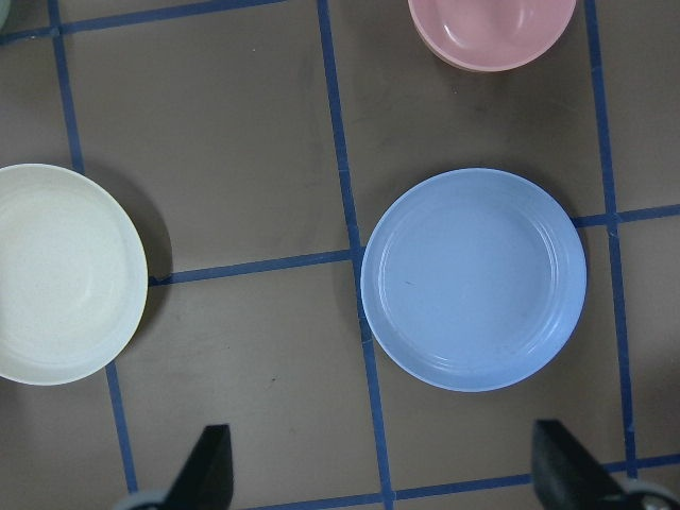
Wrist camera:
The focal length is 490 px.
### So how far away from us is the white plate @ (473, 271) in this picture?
It's roughly 18.0 inches from the lens.

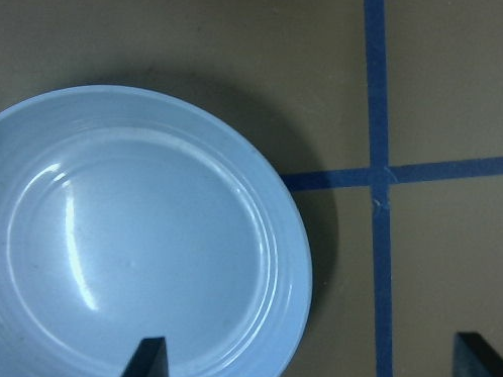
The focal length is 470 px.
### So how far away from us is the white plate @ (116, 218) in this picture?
It's roughly 9.9 inches from the lens.

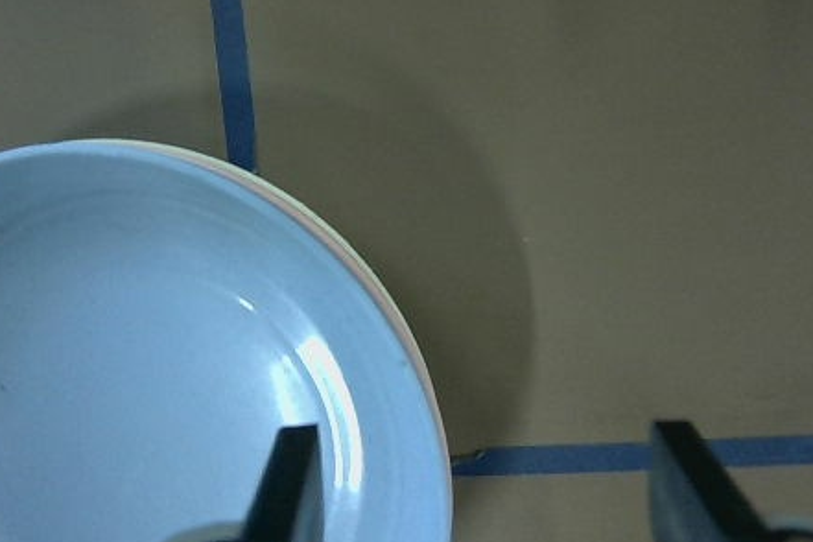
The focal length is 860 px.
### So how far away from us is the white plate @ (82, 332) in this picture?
It's roughly 11.2 inches from the lens.

